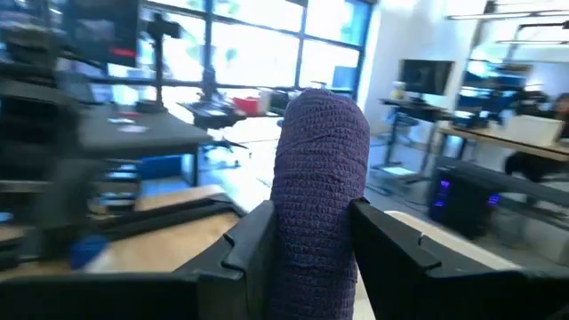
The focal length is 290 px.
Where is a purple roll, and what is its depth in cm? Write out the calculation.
Position in the image: (323, 149)
Edge pixels: (274, 202), (347, 209)
Apparent size = sqrt((347 - 274)^2 + (209 - 202)^2) = 73 px
Physical size: about 2.6 cm
Distance from the camera = focal length * physical size / apparent size = 290 * 2.6 / 73 = 10.3 cm
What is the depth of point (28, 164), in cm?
24.5
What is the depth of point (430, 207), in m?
2.622
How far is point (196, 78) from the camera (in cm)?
363.5
